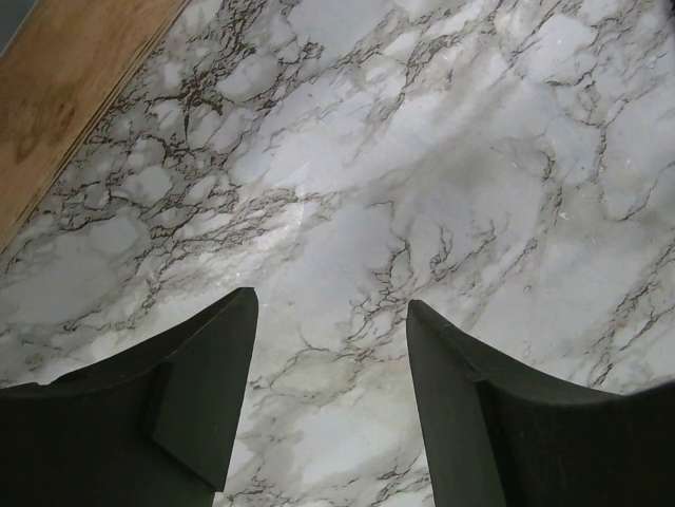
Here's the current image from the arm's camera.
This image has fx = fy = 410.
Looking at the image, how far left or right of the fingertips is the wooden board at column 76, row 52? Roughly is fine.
From here, 0.15 m left.
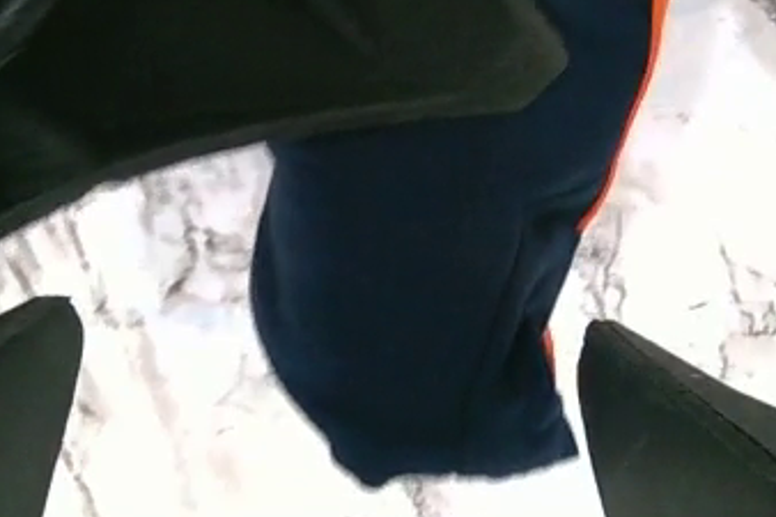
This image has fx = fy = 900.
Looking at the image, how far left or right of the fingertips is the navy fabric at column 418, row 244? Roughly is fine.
From here, 0.02 m right.
